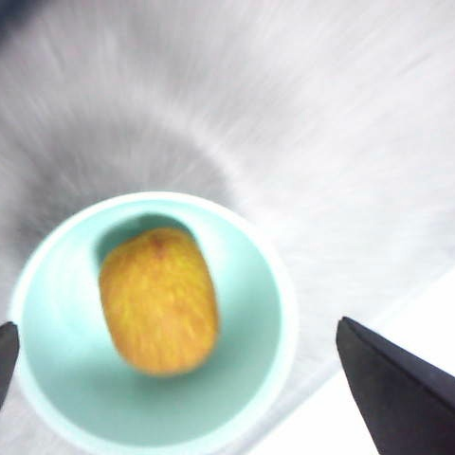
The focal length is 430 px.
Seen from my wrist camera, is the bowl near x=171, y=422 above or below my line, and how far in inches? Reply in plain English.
Approximately 3.7 in down.
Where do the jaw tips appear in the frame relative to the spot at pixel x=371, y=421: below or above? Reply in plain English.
In the frame, the jaw tips are above the spot at pixel x=371, y=421.
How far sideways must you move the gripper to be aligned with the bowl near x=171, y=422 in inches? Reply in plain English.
About 0.2 in left, I think.
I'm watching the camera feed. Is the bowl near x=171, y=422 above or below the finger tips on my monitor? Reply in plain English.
The bowl near x=171, y=422 appears below the finger tips in the picture.
